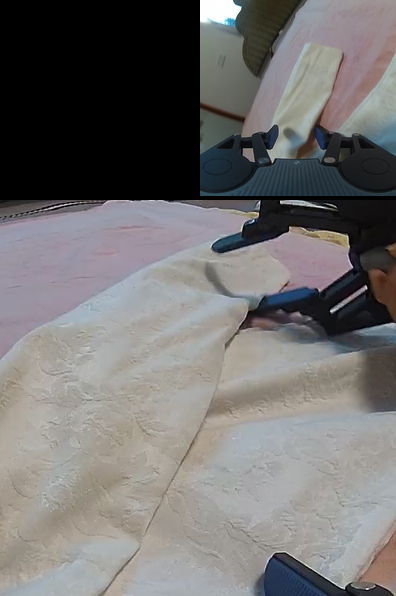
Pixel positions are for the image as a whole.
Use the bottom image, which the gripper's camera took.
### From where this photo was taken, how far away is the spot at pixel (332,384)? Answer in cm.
The camera is separated from the spot at pixel (332,384) by 26.5 cm.

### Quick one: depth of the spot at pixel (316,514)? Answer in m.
Along the camera's viewing axis, the spot at pixel (316,514) is 0.184 m out.

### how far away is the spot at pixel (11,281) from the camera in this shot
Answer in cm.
The camera is separated from the spot at pixel (11,281) by 41.3 cm.

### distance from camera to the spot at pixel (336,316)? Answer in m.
The distance from the camera to the spot at pixel (336,316) is 0.314 m.

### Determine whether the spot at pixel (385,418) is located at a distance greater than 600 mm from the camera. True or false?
false

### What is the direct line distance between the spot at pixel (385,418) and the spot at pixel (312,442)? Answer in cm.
Measured point to point, the spot at pixel (385,418) and the spot at pixel (312,442) are 5.7 cm apart.

